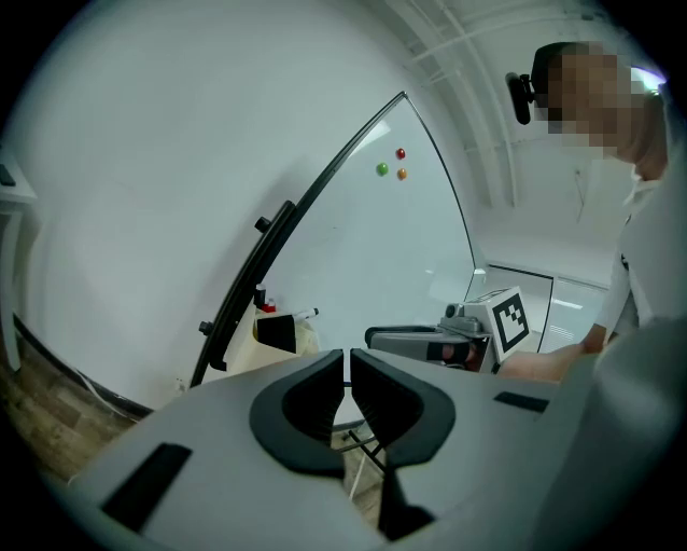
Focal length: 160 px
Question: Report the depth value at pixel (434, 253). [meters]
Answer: 0.568 m

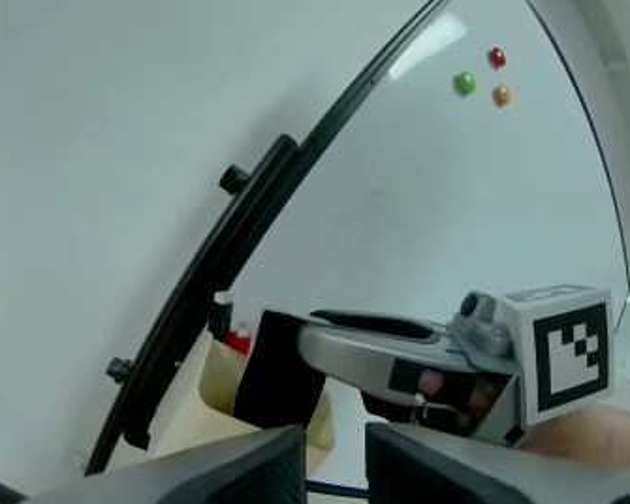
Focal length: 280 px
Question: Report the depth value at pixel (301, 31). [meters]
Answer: 0.250 m

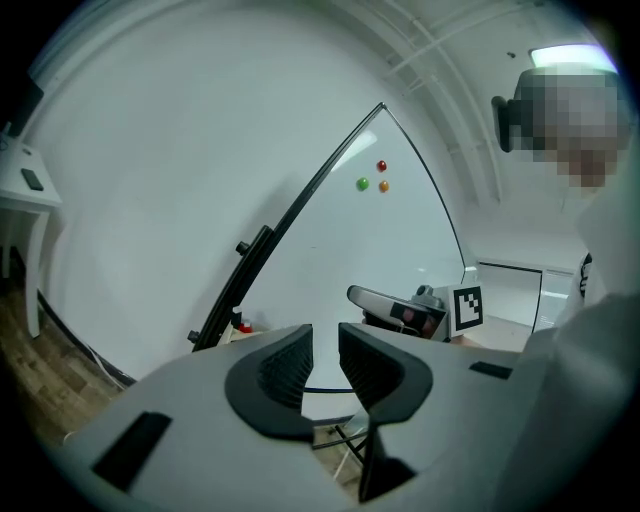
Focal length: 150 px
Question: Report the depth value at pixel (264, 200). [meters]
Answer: 0.258 m

